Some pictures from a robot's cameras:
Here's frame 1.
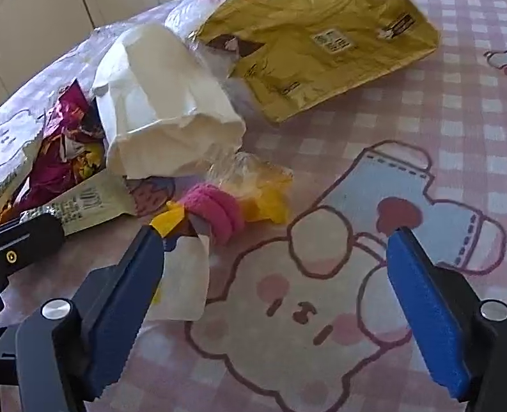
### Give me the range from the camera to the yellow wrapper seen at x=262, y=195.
Around 6.8 in

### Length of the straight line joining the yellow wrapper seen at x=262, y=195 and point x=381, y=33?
Around 5.4 in

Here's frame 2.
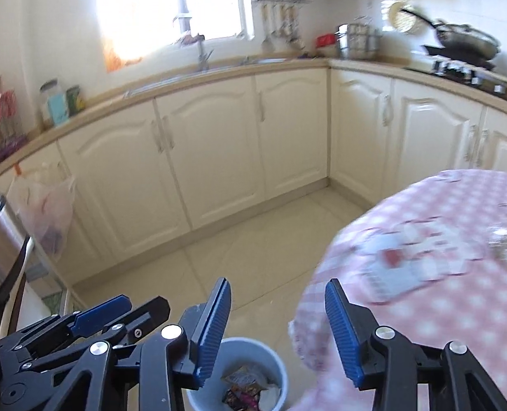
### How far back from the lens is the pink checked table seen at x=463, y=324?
Around 4.6 in

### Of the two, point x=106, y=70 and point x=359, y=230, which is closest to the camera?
Point x=359, y=230

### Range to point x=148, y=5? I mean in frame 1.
Around 43.9 in

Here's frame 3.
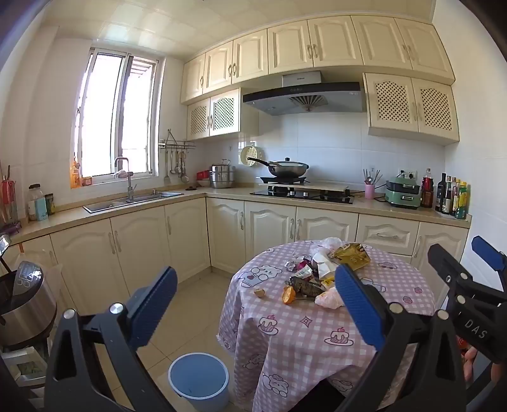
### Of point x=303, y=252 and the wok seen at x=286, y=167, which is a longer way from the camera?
The wok seen at x=286, y=167

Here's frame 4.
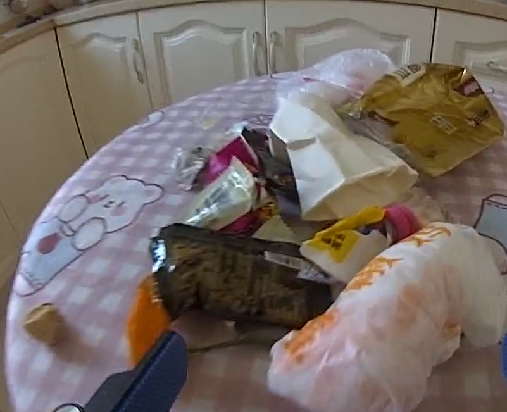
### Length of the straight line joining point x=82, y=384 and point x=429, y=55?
Around 35.5 in

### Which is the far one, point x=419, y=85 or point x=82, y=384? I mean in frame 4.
Point x=419, y=85

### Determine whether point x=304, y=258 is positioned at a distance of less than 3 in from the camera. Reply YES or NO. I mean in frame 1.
NO

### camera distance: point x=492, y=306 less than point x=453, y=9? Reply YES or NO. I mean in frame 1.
YES

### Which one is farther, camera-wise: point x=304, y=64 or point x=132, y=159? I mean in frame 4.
Point x=304, y=64

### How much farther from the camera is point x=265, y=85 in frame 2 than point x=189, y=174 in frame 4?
31.3 in

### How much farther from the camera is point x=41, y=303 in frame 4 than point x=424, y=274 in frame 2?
2.3 in

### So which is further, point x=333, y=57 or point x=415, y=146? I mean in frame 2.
Point x=333, y=57

